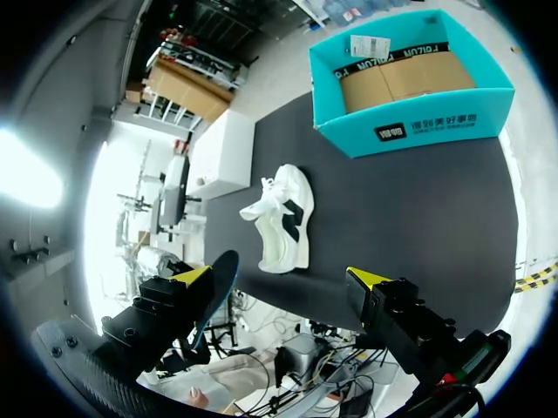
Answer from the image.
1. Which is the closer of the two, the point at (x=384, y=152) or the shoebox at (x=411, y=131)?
shoebox at (x=411, y=131)
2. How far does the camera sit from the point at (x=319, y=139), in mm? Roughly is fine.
493
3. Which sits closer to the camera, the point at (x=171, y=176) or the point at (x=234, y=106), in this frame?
point at (x=171, y=176)
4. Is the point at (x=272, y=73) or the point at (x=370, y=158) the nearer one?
point at (x=370, y=158)
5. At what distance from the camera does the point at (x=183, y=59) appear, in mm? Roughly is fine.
2113
